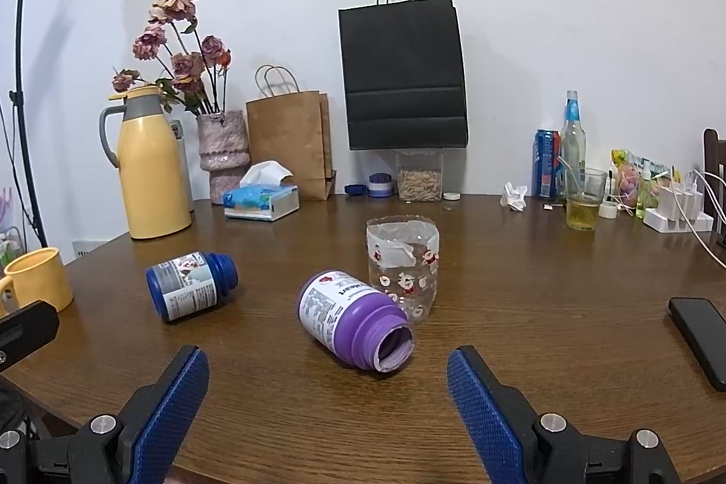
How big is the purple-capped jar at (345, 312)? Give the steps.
Actual span ≈ 10.5 cm
Edge pixels: (309, 280), (403, 362)
Span in the image = √((403 − 309)² + (362 − 280)²) = 125 px
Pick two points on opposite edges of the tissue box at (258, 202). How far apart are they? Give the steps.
Actual span ≈ 16.3 cm
Edge pixels: (223, 202), (298, 203)
Span in the image = √((298 − 223)² + (203 − 202)²) = 75 px
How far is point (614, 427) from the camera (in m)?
0.179
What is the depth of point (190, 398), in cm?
9.2
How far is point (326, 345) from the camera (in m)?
0.296
